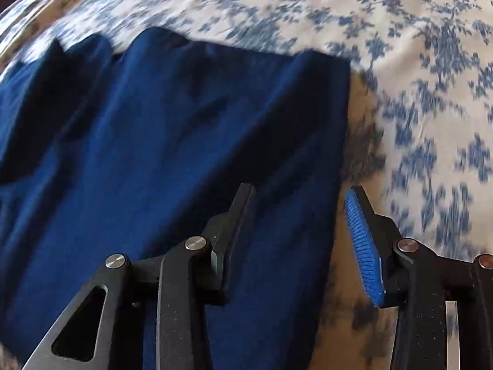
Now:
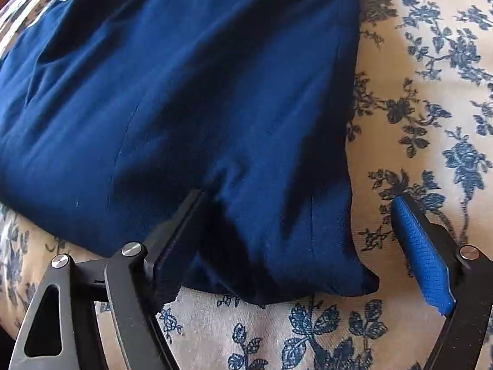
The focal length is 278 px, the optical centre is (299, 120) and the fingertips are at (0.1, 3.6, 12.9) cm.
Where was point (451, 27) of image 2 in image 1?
[446, 184]
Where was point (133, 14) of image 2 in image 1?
[85, 134]
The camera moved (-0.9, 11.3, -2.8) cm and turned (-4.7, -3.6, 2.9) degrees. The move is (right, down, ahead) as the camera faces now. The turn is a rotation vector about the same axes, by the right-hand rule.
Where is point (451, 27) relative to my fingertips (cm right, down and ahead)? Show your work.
Match in image 1: (446, 184)
Lens distortion: too large to triangulate
Depth by eye ≈ 21.5 cm
Right of the camera ≈ 13.9 cm
Down from the camera ≈ -8.5 cm
From the fingertips = (right, down, depth) - fingertips = (13.9, -8.5, 21.5) - (0.1, 3.6, 12.9) = (13.8, -12.1, 8.6) cm
Would the fingertips close on that exact spot? no
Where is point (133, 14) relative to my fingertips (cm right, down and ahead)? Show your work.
Match in image 1: (85, 134)
Lens distortion: too large to triangulate
Depth by eye ≈ 22.6 cm
Right of the camera ≈ -16.6 cm
Down from the camera ≈ -10.6 cm
From the fingertips = (right, down, depth) - fingertips = (-16.6, -10.6, 22.6) - (0.1, 3.6, 12.9) = (-16.7, -14.2, 9.7) cm
Would the fingertips close on that exact spot? no
